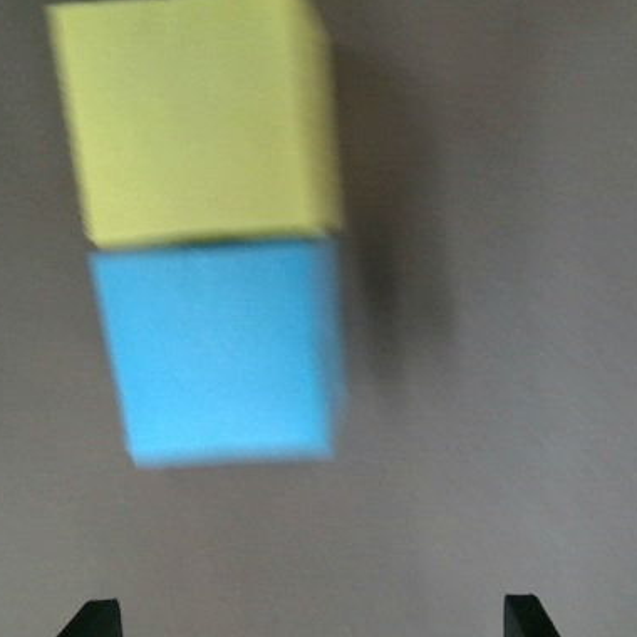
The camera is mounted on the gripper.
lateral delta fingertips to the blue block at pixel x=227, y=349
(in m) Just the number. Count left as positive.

0.024

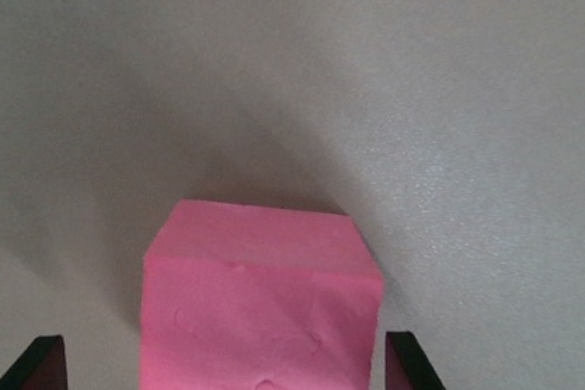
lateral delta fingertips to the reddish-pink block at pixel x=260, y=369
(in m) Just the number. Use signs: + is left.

-0.010

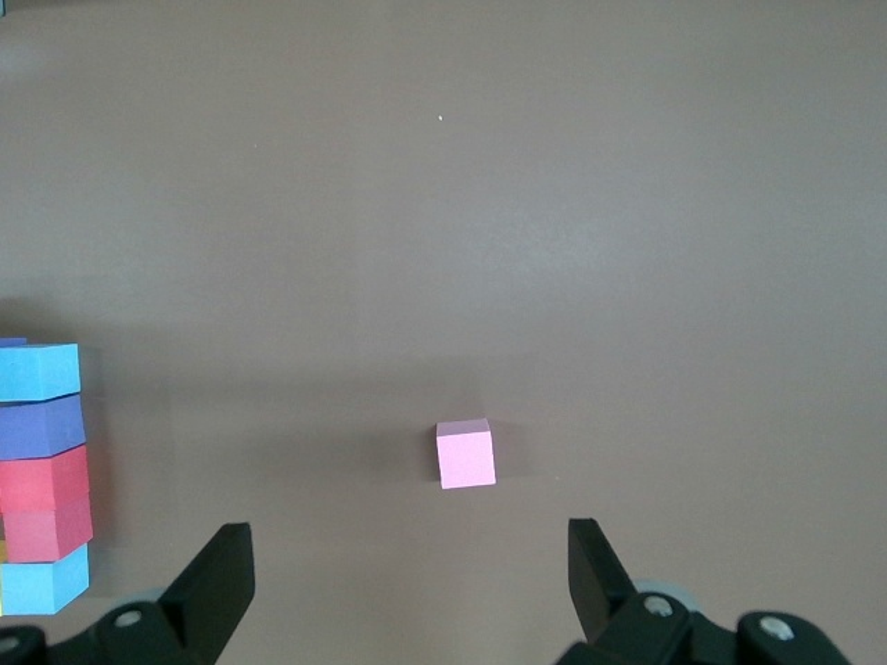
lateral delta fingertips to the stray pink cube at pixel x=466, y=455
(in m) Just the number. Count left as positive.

-0.036

